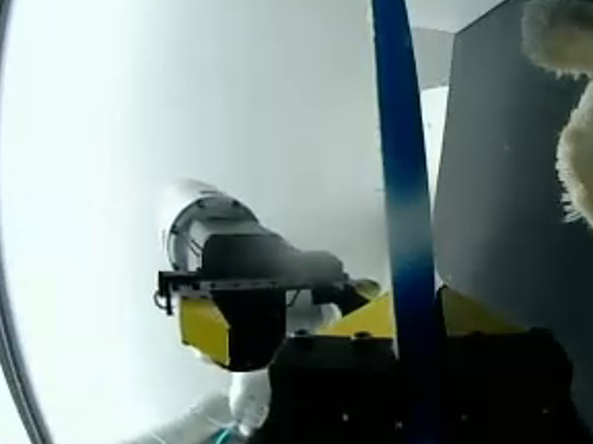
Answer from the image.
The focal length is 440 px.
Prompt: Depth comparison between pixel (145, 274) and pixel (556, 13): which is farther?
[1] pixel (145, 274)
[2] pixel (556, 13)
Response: [1]

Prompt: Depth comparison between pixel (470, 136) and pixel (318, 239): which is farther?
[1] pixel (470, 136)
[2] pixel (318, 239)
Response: [2]

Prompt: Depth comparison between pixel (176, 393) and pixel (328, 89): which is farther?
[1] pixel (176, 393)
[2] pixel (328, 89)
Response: [1]

